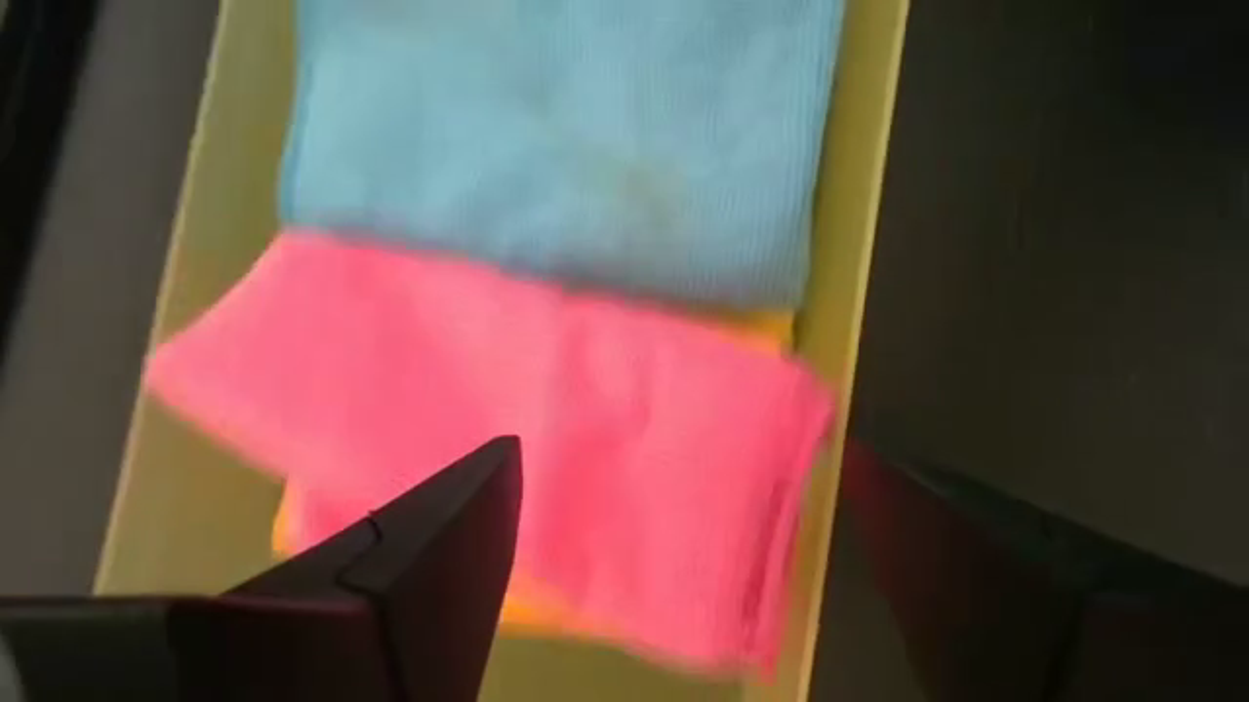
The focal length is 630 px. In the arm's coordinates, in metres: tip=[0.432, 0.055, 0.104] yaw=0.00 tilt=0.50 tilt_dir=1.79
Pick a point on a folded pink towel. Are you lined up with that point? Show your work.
Folded pink towel: at (586, 429)
Spot straight below the gripper: (698, 458)
Error right in the image ≈ -0.027 m
Error up in the image ≈ 0.008 m
Image right, in the arm's axes = (cos(yaw), sin(yaw)) = (cos(0.00), sin(0.00)) = (1.000, 0.000)
Image up, in the arm's axes = (-sin(yaw), cos(yaw)) = (0.000, 1.000)
Move = error right * image right + error up * image up = -0.027 * (1.000, 0.000) + 0.008 * (0.000, 1.000) = (-0.027, 0.008) m
New position = tip + move = (0.432, 0.055) + (-0.027, 0.008) = (0.405, 0.063) m
Length of the move = sqrt((-0.027)^2 + 0.008^2) = 0.028 m
Lined up (within 0.02 m)? 0.028 >= 0.02, so no
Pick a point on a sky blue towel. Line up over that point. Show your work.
Sky blue towel: at (566, 135)
Spot straight below the gripper: (698, 458)
Error right in the image ≈ -0.033 m
Error up in the image ≈ 0.087 m
Image right, in the arm's axes = (cos(yaw), sin(yaw)) = (cos(0.00), sin(0.00)) = (1.000, 0.000)
Image up, in the arm's axes = (-sin(yaw), cos(yaw)) = (0.000, 1.000)
Move = error right * image right + error up * image up = -0.033 * (1.000, 0.000) + 0.087 * (0.000, 1.000) = (-0.033, 0.087) m
New position = tip + move = (0.432, 0.055) + (-0.033, 0.087) = (0.399, 0.142) m
Length of the move = sqrt((-0.033)^2 + 0.087^2) = 0.093 m
Lined up to begin with (within 0.02 m)? 0.093 >= 0.02, so no
